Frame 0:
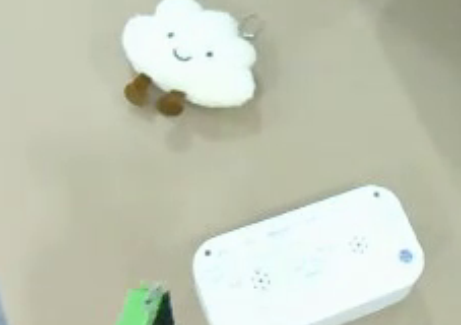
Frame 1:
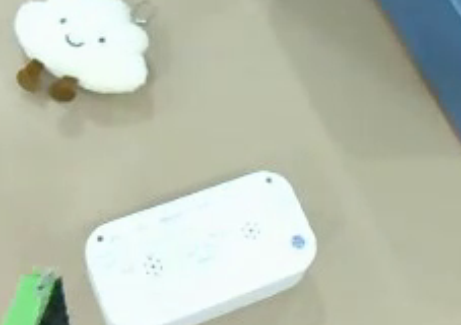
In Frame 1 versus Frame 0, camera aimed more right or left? Right
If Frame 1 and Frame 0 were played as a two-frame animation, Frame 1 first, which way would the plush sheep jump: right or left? Right
